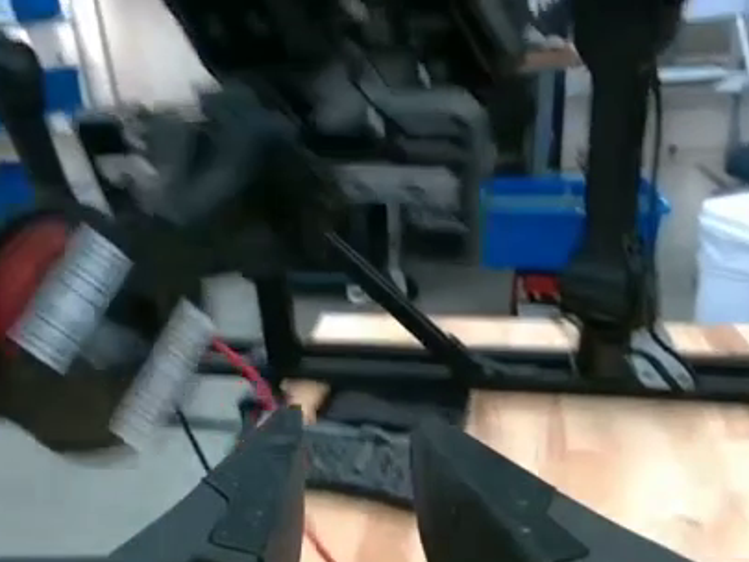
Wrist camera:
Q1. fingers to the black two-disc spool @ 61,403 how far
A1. 7.6 cm

